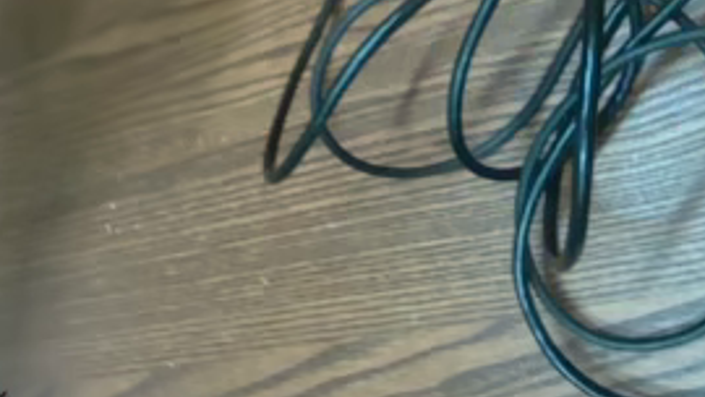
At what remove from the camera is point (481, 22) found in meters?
0.282

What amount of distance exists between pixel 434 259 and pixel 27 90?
0.834ft

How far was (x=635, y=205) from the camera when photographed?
278mm

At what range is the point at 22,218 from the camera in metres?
0.460

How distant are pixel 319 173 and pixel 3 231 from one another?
20.9 centimetres

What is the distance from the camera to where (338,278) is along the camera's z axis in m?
0.348

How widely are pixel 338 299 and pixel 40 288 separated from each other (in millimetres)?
185

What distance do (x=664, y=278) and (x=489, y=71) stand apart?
9.5 cm

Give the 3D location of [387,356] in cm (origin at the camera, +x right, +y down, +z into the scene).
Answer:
(1.4, 6.0, 33.7)

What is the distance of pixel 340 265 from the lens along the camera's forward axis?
0.348 m

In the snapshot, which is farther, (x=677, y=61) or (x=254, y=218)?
(x=254, y=218)

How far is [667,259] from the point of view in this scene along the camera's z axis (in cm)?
27.4

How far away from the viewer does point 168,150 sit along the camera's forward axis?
1.309 ft

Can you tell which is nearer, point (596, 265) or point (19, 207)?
point (596, 265)

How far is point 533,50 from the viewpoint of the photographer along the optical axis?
0.970 feet

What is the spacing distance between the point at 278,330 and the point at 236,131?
8.7 cm

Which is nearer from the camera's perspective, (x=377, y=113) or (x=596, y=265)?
(x=596, y=265)

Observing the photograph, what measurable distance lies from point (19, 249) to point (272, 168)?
17.4 centimetres

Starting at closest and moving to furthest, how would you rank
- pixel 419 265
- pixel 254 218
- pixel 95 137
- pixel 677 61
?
pixel 677 61 → pixel 419 265 → pixel 254 218 → pixel 95 137

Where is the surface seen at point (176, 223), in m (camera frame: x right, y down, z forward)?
(-0.079, 0.010, 0.398)

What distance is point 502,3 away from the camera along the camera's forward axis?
0.301 metres

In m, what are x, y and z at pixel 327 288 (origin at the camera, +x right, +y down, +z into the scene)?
(-0.009, 0.035, 0.352)

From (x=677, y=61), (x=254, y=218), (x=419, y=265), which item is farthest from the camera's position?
(x=254, y=218)
